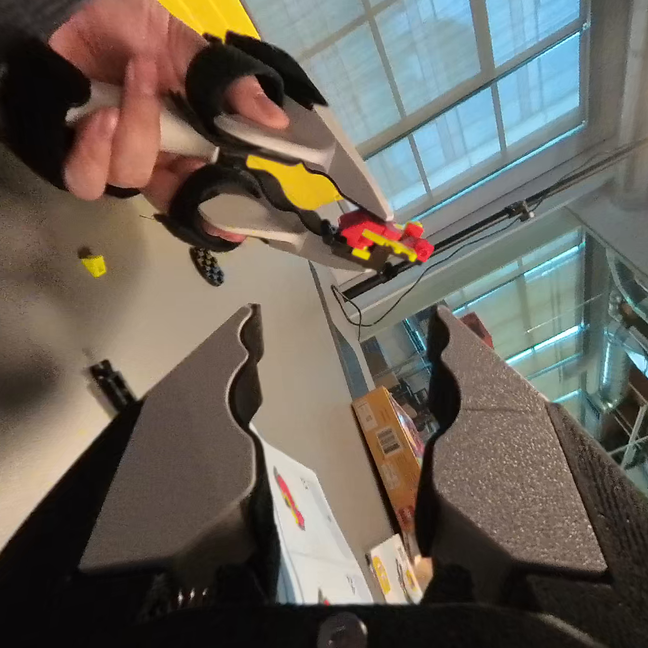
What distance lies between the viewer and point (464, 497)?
6.9cm

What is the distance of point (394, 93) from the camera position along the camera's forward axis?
2.965 m

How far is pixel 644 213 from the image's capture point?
3.070 meters

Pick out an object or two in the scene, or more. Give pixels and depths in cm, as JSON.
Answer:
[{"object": "orange box", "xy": [388, 436], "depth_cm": 46.0}]

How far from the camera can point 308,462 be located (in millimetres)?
300

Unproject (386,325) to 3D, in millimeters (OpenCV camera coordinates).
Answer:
(597, 41, 3867)

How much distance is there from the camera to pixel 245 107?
18.8 cm

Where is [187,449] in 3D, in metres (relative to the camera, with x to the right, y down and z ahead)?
(-0.025, 0.024, 0.081)

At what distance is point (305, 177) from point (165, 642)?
18.38 inches

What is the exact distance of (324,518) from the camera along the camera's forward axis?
9.97 inches

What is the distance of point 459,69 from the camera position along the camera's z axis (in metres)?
2.953

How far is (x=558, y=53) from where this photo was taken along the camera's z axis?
301.4 centimetres
